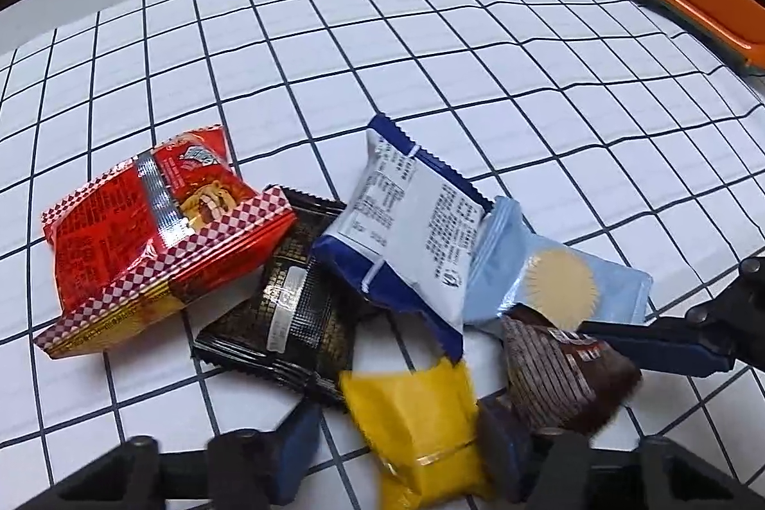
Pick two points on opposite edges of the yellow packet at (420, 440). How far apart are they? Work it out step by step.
True size ≈ 4.4 cm
Edge pixels: (403, 372), (437, 504)
Size in the image = sqrt((437 - 403)^2 + (504 - 372)^2) = 136 px
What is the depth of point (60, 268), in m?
0.137
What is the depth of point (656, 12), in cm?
32.1
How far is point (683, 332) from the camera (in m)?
0.131
